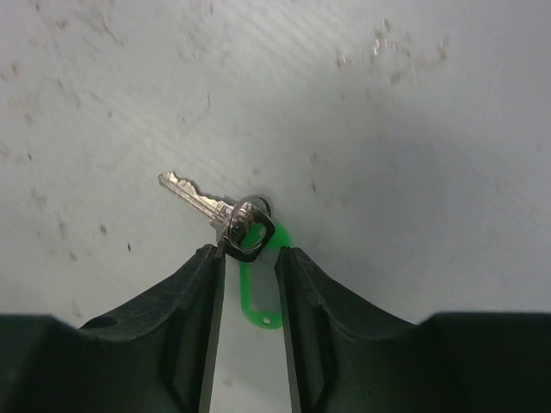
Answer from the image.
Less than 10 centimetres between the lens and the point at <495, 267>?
no
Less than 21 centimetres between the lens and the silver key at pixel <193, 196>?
yes
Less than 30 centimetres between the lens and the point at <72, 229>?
yes
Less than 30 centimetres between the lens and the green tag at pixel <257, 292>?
yes
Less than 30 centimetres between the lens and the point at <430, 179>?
yes
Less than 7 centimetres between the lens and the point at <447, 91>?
no
